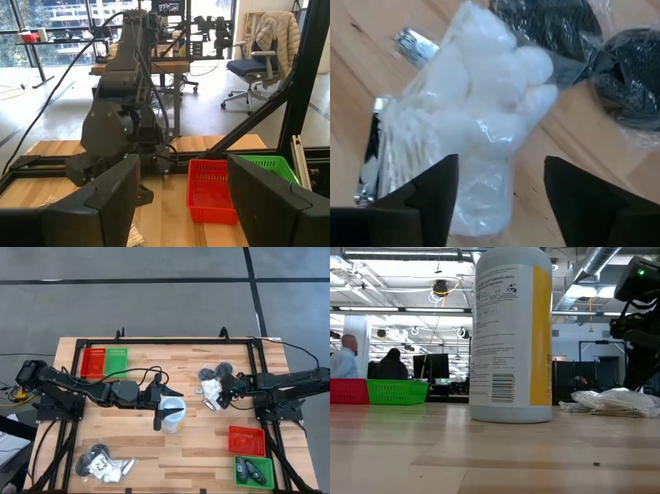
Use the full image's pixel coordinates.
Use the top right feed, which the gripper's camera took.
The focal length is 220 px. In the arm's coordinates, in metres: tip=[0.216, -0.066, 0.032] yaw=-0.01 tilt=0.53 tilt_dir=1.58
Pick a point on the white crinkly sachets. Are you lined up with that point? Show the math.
White crinkly sachets: at (480, 103)
Going straight down, the gripper lands at: (499, 162)
Gap right in the picture ~ -0.011 m
Gap up in the picture ~ 0.034 m
Picture right, in the arm's axes = (cos(yaw), sin(yaw)) = (cos(-0.01), sin(-0.01)) = (1.000, -0.010)
Picture up, in the arm's axes = (-sin(yaw), cos(yaw)) = (0.010, 1.000)
Move = gap right * picture right + gap up * picture up = -0.011 * (1.000, -0.010) + 0.034 * (0.010, 1.000) = (-0.011, 0.034) m
Target = tip + move = (0.216, -0.066) + (-0.011, 0.034) = (0.205, -0.032) m
Length of the move = sqrt((-0.011)**2 + 0.034**2) = 0.036 m
Lined up (within 0.02 m)? 0.036 >= 0.02, so no
